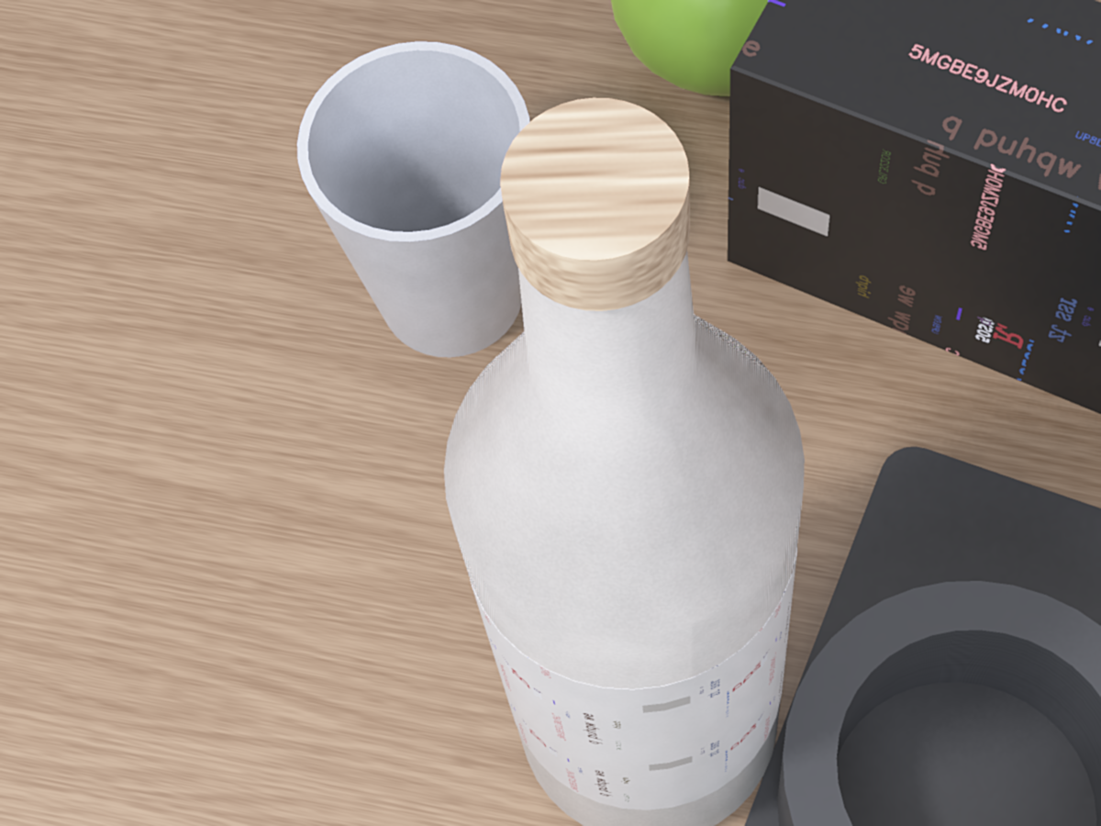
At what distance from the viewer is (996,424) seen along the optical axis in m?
0.621

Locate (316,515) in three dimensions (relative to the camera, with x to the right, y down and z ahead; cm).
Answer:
(-7.3, 3.2, 62.5)

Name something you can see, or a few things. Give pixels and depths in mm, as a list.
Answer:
- bottle (626,490): 377 mm

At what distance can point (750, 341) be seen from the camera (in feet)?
2.097

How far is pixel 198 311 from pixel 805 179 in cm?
20.8

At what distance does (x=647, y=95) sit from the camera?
2.235 ft

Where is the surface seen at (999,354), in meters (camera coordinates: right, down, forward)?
(0.139, -0.018, 0.617)

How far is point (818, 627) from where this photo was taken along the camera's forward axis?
0.598 m

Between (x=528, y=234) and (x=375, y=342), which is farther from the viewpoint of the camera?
(x=375, y=342)

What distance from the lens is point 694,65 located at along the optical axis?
639 mm

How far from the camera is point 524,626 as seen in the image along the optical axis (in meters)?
0.420

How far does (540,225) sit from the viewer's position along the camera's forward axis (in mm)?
313

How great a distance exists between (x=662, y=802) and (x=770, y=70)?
20.1 cm

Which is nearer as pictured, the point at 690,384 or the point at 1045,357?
the point at 690,384

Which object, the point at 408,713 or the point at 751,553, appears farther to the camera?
the point at 408,713

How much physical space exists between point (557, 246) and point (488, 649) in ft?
1.008

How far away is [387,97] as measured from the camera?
23.55 inches

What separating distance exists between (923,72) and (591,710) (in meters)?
0.207
